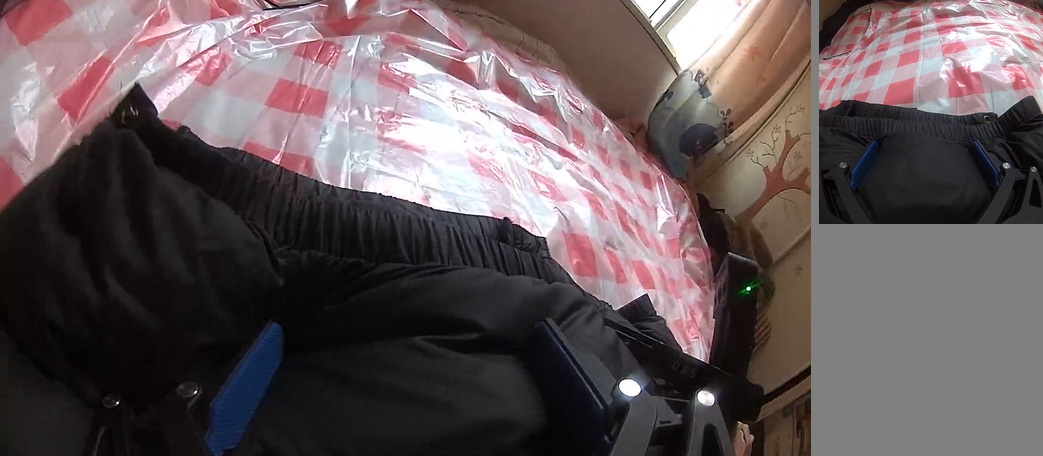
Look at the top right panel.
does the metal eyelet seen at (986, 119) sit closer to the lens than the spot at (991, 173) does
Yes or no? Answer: No
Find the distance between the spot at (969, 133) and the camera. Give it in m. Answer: The spot at (969, 133) has a depth from the camera of 0.130 m.
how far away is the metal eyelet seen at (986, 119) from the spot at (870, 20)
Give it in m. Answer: The vector from the spot at (870, 20) to the metal eyelet seen at (986, 119) has a length of 0.588 m.
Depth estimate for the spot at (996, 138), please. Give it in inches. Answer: Measured from the camera, the spot at (996, 138) is 4.9 in away.
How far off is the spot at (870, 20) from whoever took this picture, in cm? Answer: From the viewpoint of this photo, the spot at (870, 20) is 33.9 cm away.
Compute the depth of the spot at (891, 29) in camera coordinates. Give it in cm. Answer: In this image, the depth of the spot at (891, 29) is roughly 33.4 cm.
